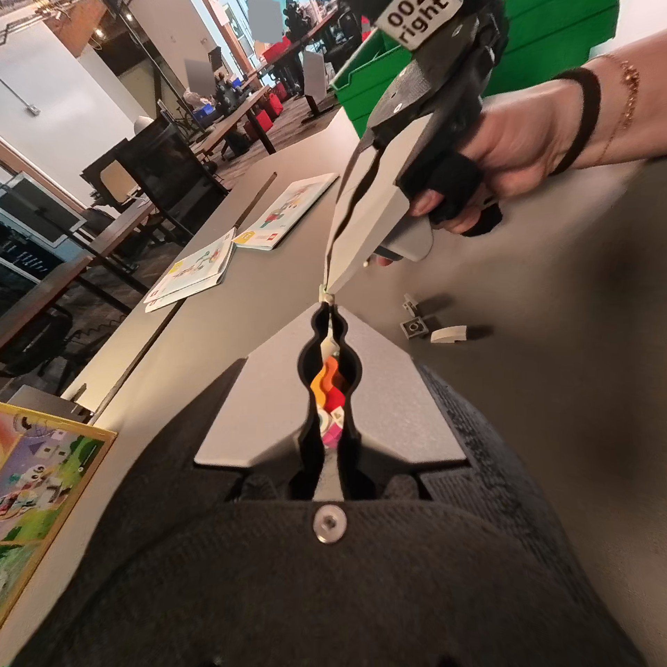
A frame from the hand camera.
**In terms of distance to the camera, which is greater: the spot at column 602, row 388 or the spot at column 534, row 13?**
the spot at column 534, row 13

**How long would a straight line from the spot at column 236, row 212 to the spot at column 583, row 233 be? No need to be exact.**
23 inches

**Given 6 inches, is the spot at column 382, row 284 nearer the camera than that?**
no

